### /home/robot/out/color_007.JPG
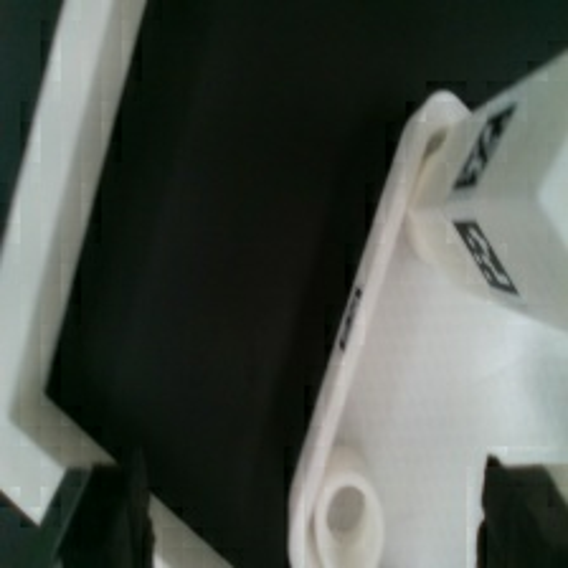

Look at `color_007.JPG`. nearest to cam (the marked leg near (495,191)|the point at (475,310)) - The marked leg near (495,191).
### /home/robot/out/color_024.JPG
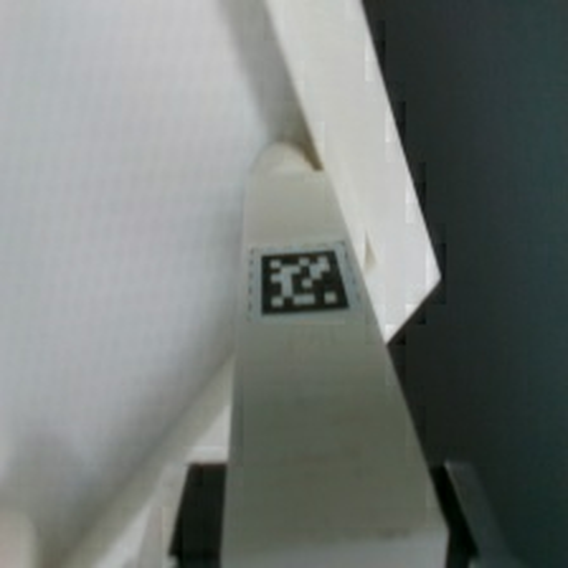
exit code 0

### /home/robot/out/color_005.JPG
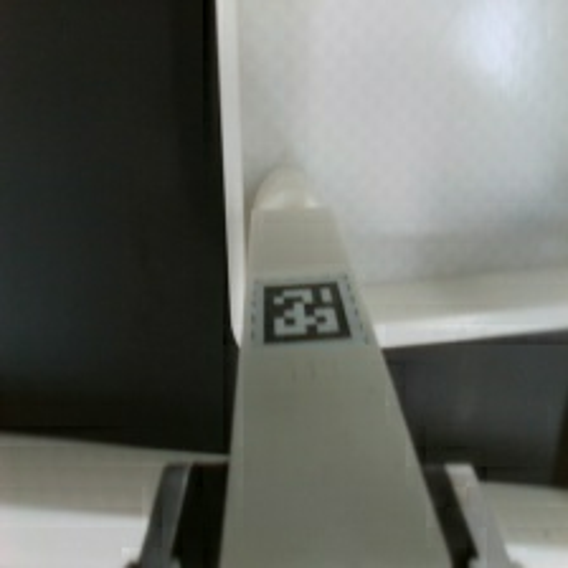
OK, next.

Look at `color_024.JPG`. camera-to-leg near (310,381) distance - 78 mm.
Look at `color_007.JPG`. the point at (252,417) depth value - 227 mm.
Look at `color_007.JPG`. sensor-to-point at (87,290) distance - 224 mm.
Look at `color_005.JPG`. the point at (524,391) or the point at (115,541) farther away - The point at (524,391).
